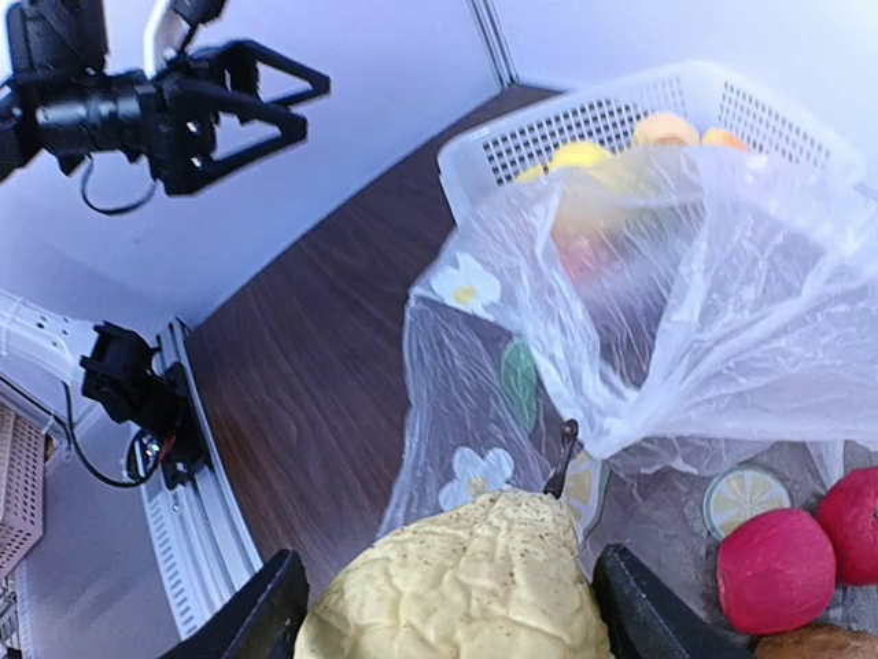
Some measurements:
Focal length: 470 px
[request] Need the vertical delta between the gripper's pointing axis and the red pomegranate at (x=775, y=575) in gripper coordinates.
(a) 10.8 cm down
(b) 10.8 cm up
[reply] a
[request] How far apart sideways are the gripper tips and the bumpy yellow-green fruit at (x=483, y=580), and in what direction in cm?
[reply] 0.5 cm right
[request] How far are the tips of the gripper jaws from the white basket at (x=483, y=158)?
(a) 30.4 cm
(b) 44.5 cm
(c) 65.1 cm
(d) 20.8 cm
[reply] b
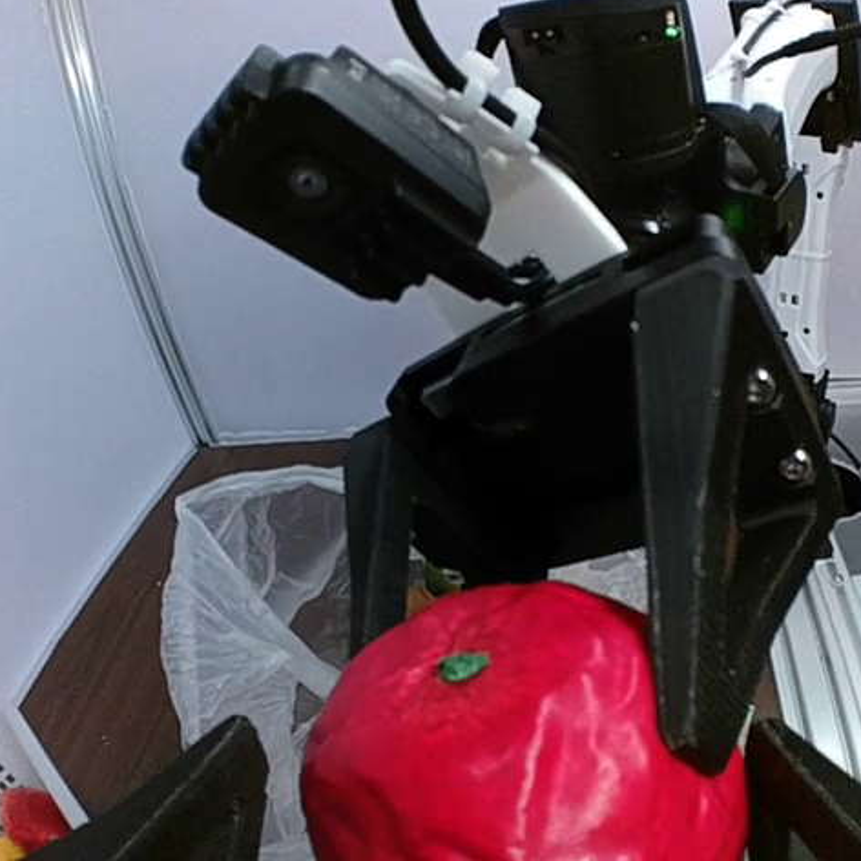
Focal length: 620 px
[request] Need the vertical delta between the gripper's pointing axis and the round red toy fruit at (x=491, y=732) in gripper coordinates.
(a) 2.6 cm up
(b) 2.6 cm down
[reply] a
